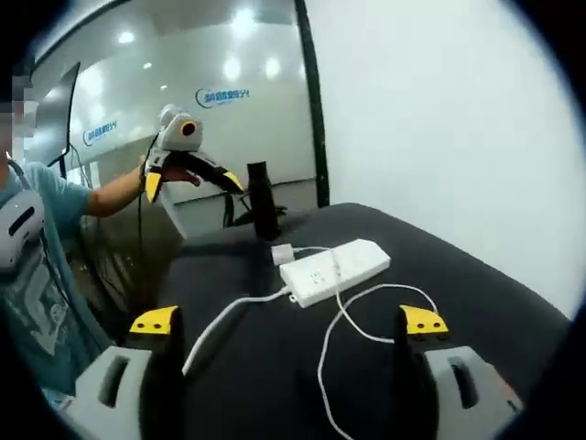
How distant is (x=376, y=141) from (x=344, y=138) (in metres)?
0.188

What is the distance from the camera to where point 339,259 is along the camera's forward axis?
1.160 ft

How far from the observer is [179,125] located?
244mm

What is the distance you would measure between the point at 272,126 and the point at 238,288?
2.408ft

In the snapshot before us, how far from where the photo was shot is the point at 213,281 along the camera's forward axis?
0.362 metres

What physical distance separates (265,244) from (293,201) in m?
0.503

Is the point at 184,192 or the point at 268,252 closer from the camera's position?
the point at 268,252

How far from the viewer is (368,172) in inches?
26.41

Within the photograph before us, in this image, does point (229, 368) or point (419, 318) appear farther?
point (229, 368)

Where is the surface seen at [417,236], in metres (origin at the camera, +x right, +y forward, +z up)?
(0.350, 0.458, -0.048)

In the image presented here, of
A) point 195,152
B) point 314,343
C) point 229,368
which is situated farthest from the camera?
point 195,152

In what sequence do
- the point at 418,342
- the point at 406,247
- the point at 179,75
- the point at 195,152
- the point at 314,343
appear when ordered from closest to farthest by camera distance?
1. the point at 418,342
2. the point at 314,343
3. the point at 195,152
4. the point at 406,247
5. the point at 179,75

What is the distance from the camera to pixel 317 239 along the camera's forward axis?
0.508m

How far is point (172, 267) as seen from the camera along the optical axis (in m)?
0.416

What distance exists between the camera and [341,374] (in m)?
0.170

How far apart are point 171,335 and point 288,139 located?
91.3 centimetres

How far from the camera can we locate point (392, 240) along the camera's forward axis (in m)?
0.457

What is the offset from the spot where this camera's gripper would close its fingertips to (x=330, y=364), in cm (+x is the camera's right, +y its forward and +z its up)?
(3.5, 6.0, -12.3)

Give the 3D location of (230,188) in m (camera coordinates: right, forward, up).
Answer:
(-0.106, 0.316, 0.054)

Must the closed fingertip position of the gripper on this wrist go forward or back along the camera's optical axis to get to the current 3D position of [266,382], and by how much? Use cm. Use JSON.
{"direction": "forward", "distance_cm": 3.9}

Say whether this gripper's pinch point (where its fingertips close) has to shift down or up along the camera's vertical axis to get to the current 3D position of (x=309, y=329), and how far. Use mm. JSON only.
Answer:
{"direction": "down", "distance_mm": 102}

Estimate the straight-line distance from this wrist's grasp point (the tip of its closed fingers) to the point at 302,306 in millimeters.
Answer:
180

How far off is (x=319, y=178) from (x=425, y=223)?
59.7 centimetres

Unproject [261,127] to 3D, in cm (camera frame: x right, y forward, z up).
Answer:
(-14.0, 80.1, 41.6)

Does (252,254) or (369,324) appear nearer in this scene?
(369,324)

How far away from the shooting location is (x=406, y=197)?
1.728 ft

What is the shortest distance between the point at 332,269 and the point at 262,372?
210 mm
